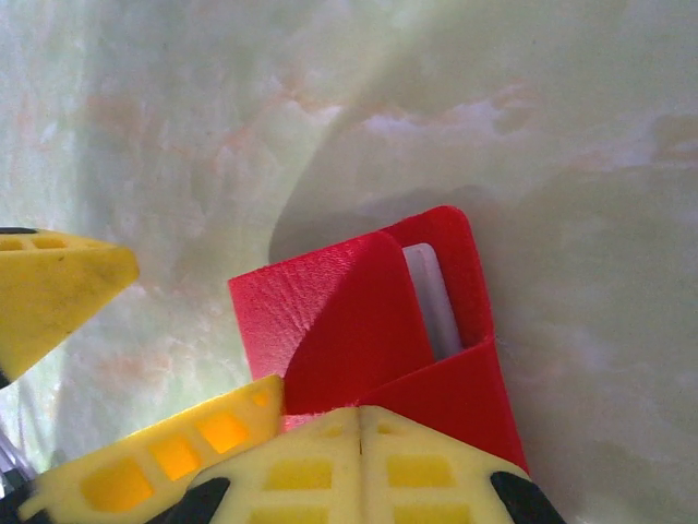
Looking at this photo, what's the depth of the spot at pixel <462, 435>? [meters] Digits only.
0.089

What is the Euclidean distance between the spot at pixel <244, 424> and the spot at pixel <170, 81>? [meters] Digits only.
0.133

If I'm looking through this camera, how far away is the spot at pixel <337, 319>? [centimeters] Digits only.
10.5

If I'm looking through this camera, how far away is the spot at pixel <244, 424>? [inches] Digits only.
3.9

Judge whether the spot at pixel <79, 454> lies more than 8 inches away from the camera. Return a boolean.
true

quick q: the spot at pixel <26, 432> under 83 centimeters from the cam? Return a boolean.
true

